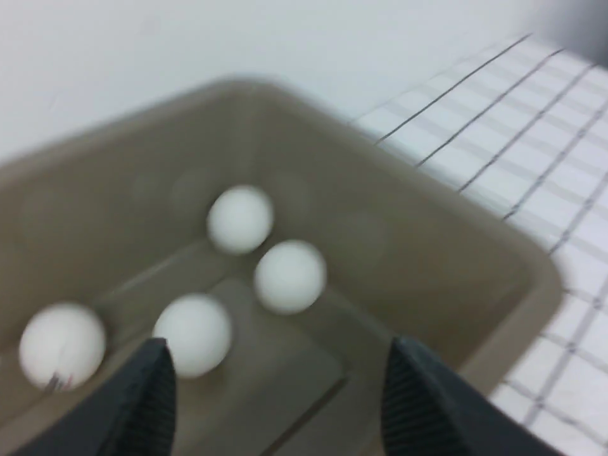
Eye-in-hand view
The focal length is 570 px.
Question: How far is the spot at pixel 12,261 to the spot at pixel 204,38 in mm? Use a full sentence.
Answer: As the crow flies, the spot at pixel 12,261 to the spot at pixel 204,38 is 159mm.

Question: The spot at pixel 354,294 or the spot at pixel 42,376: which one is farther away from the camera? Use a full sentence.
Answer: Between the spot at pixel 354,294 and the spot at pixel 42,376, the more distant from the lens is the spot at pixel 354,294.

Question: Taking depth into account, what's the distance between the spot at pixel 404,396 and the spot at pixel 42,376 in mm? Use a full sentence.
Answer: The Euclidean distance from the spot at pixel 404,396 to the spot at pixel 42,376 measures 222mm.

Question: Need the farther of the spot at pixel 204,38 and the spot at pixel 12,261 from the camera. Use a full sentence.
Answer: From the camera's viewpoint, the farther of the spot at pixel 204,38 and the spot at pixel 12,261 is the spot at pixel 204,38.

